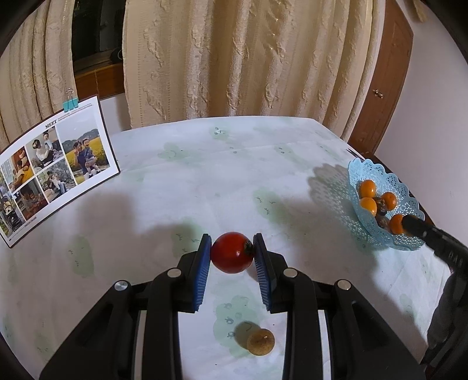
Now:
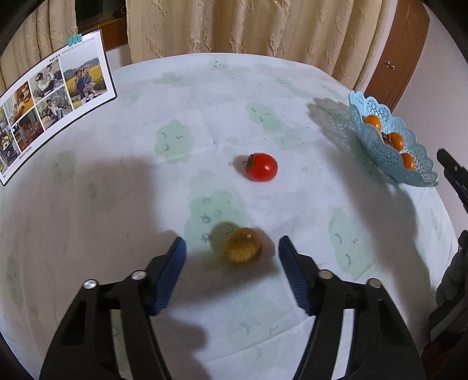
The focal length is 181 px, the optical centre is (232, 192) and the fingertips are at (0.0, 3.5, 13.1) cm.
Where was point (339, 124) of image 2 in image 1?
[337, 197]
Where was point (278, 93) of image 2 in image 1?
[281, 170]
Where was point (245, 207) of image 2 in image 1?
[260, 308]
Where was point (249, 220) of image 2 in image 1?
[263, 317]
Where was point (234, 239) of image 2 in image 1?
[255, 340]
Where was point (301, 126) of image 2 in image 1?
[303, 212]
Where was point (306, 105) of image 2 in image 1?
[307, 180]
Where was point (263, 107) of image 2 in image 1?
[268, 194]
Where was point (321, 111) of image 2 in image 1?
[320, 184]
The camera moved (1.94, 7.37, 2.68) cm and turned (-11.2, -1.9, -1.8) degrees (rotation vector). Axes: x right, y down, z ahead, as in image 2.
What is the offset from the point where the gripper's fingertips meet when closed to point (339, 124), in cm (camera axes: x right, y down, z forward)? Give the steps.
In image 1: (337, 197)
Lens distortion: too large to triangulate
Depth ≈ 24.6 cm
Right of the camera ≈ 17.8 cm
Down from the camera ≈ -11.3 cm
From the fingertips = (right, down, depth) − fingertips = (17.8, -11.3, 24.6) − (0.0, 3.5, 13.1) = (17.8, -14.8, 11.5) cm
If I closed now, would that point be between the fingertips? no
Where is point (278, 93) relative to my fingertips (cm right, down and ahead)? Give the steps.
In image 1: (281, 170)
Lens distortion: too large to triangulate
Depth ≈ 27.1 cm
Right of the camera ≈ 8.0 cm
Down from the camera ≈ -17.2 cm
From the fingertips = (right, down, depth) − fingertips = (8.0, -17.2, 27.1) − (0.0, 3.5, 13.1) = (8.0, -20.7, 14.0) cm
If I closed now, would that point be between the fingertips? no
